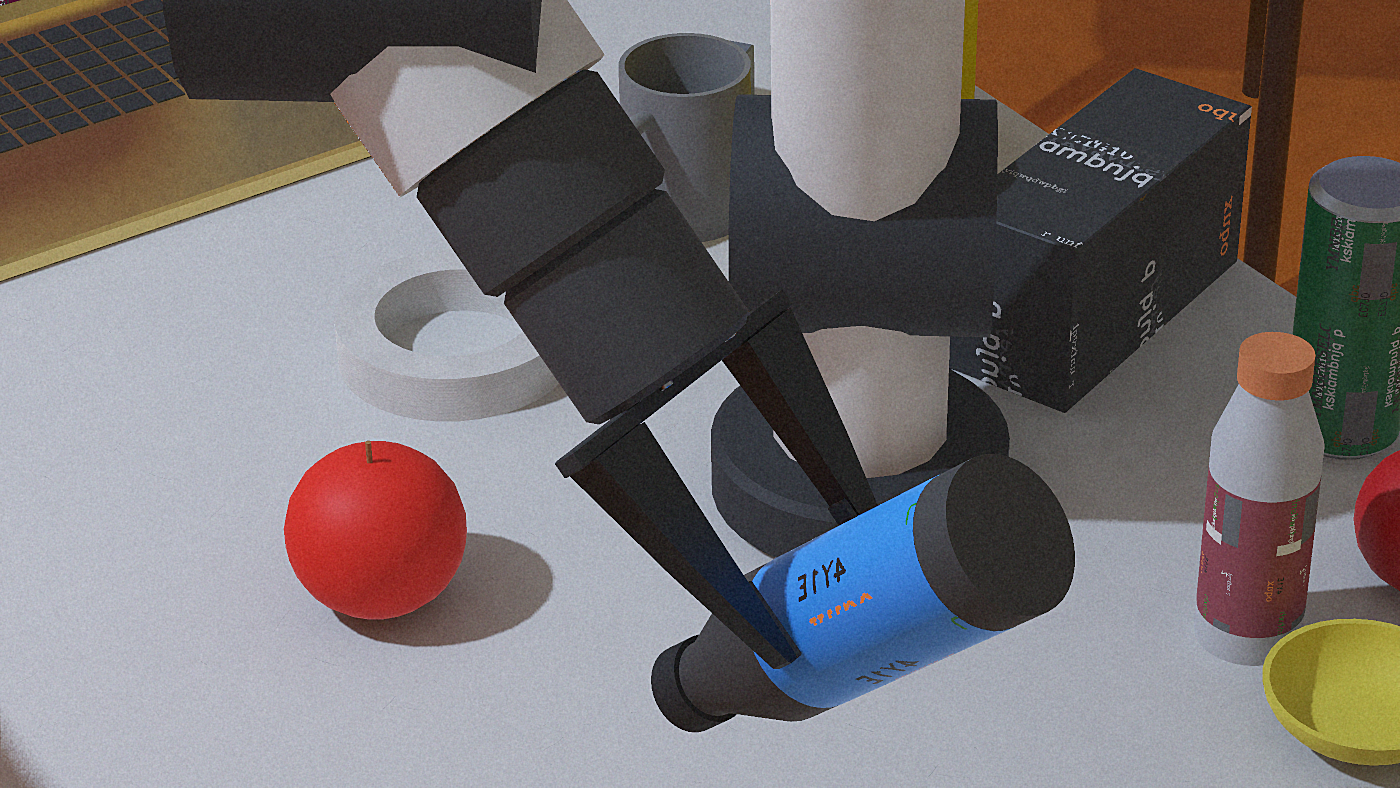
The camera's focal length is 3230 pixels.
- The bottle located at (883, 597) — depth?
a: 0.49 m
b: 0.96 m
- b
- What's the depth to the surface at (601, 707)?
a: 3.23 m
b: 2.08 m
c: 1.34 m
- c
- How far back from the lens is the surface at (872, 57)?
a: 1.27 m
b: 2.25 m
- a
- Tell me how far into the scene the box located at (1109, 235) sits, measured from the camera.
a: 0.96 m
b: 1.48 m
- b
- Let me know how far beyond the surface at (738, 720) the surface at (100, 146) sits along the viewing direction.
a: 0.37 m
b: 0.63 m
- a
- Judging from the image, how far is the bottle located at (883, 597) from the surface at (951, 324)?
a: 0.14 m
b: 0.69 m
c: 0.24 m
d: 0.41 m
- d
